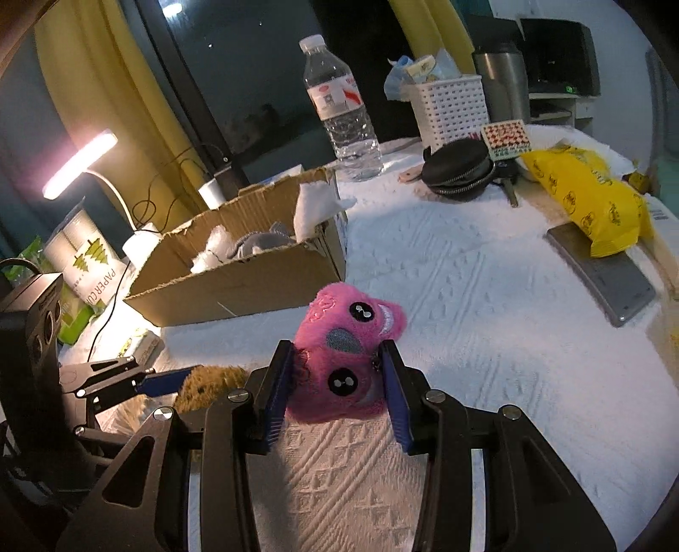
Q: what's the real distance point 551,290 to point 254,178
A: about 35.4 in
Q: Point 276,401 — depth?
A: about 3.3 in
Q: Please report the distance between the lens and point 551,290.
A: about 5.4 in
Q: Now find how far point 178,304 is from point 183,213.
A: about 20.4 in
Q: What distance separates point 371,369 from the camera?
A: about 4.3 in
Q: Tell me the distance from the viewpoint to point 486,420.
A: about 2.6 in
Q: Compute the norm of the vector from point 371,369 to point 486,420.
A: about 2.2 in
